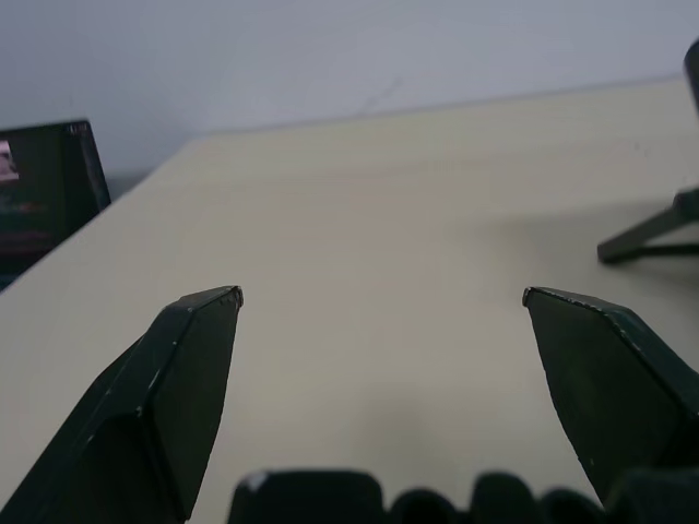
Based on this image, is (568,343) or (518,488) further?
(568,343)

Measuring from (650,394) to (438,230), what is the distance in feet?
0.810

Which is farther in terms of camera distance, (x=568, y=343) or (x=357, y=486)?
(x=568, y=343)

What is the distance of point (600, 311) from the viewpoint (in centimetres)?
7.6

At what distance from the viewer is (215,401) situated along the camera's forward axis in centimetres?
8.4

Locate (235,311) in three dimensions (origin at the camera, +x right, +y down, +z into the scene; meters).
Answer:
(-0.026, 0.011, 0.100)

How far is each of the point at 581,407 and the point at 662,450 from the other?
0.059 ft

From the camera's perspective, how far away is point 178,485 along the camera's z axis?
2.61 inches

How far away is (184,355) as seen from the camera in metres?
0.068

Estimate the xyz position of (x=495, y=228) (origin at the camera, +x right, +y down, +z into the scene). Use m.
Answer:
(0.101, -0.025, 0.297)

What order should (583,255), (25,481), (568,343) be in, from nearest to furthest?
(25,481), (568,343), (583,255)

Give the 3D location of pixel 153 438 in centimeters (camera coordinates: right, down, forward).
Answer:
(-2.8, 2.5, 6.0)

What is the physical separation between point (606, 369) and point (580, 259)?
20.3 cm

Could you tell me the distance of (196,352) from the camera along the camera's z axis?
0.240ft

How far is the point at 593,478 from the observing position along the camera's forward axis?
0.076 m

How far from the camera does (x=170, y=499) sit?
0.218 feet

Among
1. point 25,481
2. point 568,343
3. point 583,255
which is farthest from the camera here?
point 583,255

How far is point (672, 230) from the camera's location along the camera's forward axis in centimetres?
20.7

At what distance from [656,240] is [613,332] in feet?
0.676

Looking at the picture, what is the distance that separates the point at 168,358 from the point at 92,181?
64.0 cm

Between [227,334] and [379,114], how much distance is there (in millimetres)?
587

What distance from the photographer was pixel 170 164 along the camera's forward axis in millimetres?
563

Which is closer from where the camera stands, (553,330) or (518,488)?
(518,488)
